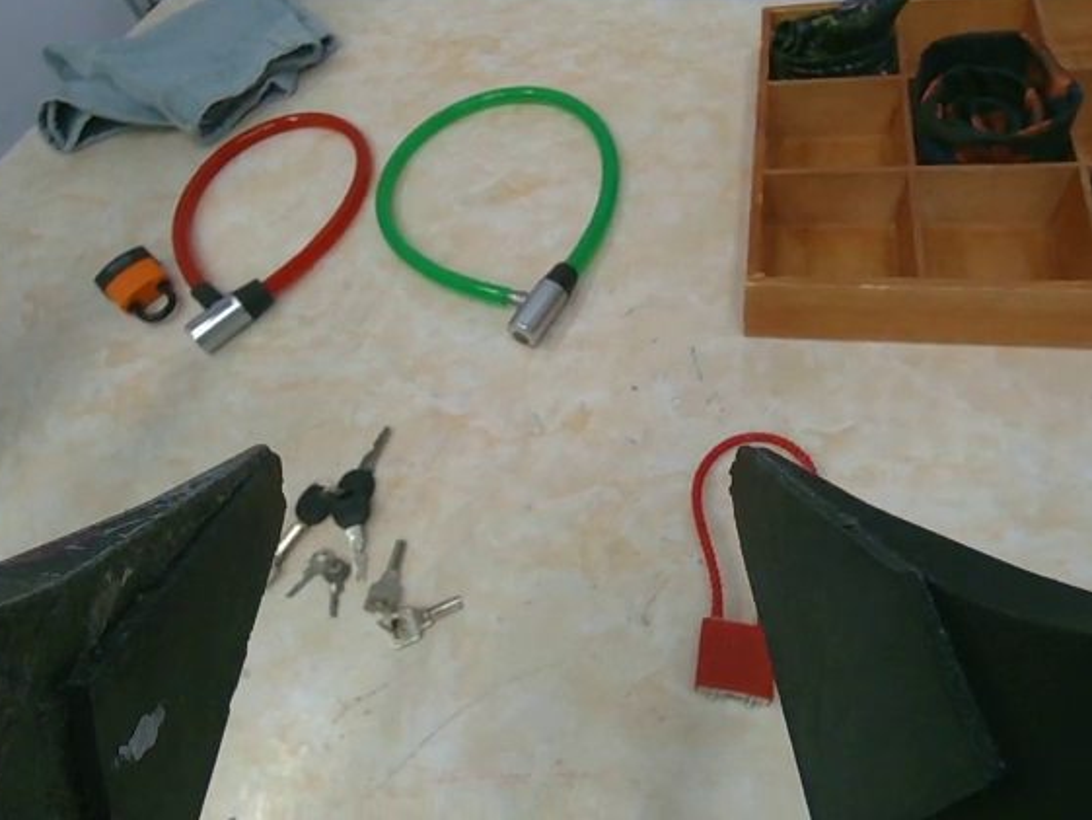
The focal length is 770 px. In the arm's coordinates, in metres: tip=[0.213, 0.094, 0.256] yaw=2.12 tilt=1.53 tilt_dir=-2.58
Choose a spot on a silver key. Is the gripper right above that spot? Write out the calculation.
Silver key: at (407, 624)
Where the gripper would land: (638, 732)
Gap right in the picture ≈ -0.113 m
Gap up in the picture ≈ 0.055 m
Picture right, in the arm's axes = (cos(yaw), sin(yaw)) = (cos(2.12), sin(2.12)) = (-0.522, 0.853)
Picture up, in the arm's axes = (-sin(yaw), cos(yaw)) = (-0.853, -0.522)
Move = gap right · picture right + gap up · picture up = -0.113 · (-0.522, 0.853) + 0.055 · (-0.853, -0.522) = (0.012, -0.125) m
Goal = tip + move = (0.213, 0.094) + (0.012, -0.125) = (0.225, -0.031) m
Length of the move = √(0.012² + (-0.125)²) = 0.126 m
Lined up (within 0.02 m)? 0.126 ≥ 0.02, so no
